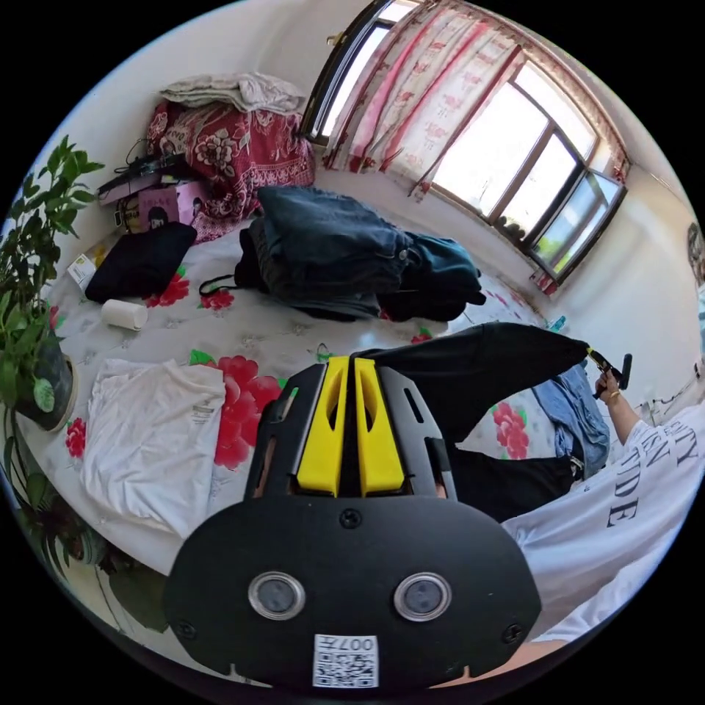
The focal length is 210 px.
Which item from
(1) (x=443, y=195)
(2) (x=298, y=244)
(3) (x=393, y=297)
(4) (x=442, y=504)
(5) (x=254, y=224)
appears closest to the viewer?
(4) (x=442, y=504)

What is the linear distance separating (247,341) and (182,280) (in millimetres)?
267

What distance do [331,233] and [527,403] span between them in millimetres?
795

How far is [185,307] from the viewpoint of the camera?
0.342 metres

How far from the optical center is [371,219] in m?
0.341

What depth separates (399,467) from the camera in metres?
0.065

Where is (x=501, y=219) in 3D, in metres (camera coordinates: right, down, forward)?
(1.336, -1.257, 1.348)

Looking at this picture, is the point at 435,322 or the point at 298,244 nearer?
the point at 298,244

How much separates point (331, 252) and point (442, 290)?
37.2 centimetres

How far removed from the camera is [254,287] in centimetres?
44.1

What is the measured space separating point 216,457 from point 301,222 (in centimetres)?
36.3

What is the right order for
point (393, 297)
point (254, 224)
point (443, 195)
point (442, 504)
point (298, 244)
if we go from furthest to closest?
1. point (443, 195)
2. point (393, 297)
3. point (254, 224)
4. point (298, 244)
5. point (442, 504)

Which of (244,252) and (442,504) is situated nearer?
(442,504)

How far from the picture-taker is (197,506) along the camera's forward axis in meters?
0.172

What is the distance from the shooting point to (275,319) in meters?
0.411

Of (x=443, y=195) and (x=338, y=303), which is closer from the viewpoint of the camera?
(x=338, y=303)

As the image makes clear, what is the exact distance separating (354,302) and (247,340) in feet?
0.839

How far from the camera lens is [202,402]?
0.828 feet

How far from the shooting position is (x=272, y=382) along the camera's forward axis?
1.086 ft

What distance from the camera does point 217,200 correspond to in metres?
0.456

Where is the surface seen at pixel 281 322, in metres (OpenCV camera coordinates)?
(-0.154, -0.075, 0.412)

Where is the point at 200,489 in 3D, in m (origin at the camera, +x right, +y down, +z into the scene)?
(-0.198, 0.168, 0.187)

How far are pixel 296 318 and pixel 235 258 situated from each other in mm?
282
